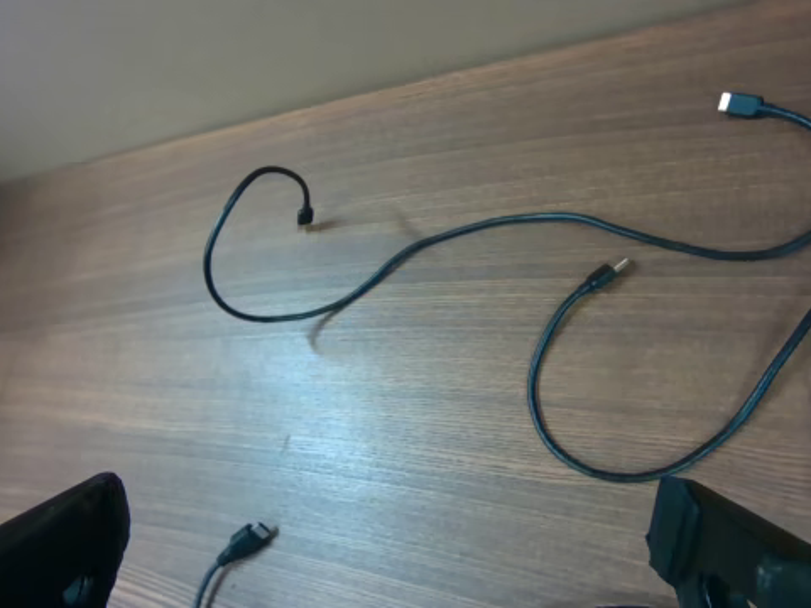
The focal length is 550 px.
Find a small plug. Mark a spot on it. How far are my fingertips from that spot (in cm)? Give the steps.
Where the fingertips would meet: pixel (398, 504), depth ≈ 9.5 cm
Small plug: pixel (254, 537), depth ≈ 44.6 cm
Forward = object depth - fingertip depth = 44.6 - 9.5 = 35.1 cm
Right of the fingertips ≈ -11.9 cm
Down from the fingertips ≈ 15.7 cm
Total distance = sqrt(forward^2 + right^2 + down^2) = sqrt(35.1^2 + (-11.9)^2 + 15.7^2) = 40.3 cm
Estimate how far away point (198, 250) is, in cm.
62.6
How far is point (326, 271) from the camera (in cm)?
53.1
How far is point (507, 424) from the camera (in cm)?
39.9
